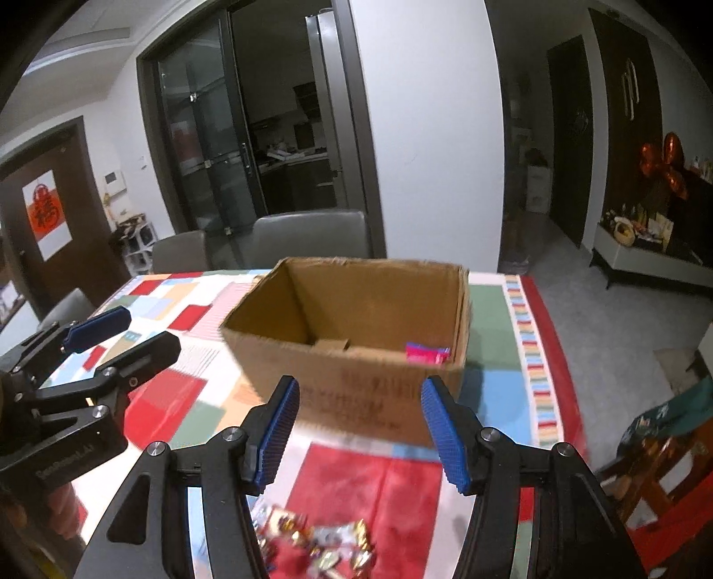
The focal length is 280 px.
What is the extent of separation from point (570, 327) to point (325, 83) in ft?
6.439

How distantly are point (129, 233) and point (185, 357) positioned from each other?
6.288 ft

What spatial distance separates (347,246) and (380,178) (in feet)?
2.341

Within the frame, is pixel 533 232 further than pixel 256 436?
Yes

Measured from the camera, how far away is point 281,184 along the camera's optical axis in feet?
10.538

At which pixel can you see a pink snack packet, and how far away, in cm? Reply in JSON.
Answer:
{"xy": [428, 352], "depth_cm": 34.8}

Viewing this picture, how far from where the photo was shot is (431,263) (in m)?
0.295

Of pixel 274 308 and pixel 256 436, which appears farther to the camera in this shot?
pixel 274 308

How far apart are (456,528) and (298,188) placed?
366.9 cm

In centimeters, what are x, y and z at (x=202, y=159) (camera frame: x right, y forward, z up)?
(-104.0, 140.5, 97.7)

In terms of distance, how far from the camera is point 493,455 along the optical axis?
6.6 centimetres

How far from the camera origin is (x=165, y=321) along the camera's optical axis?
57.3 cm

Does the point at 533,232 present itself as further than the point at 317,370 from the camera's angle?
Yes

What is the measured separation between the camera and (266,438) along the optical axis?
0.077 metres

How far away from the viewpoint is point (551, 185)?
2.431 meters

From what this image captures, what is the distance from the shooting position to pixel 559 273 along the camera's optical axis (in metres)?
1.701

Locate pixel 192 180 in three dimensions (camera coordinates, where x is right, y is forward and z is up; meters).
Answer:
(-1.181, 1.523, 0.891)

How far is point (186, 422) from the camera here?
33.2cm
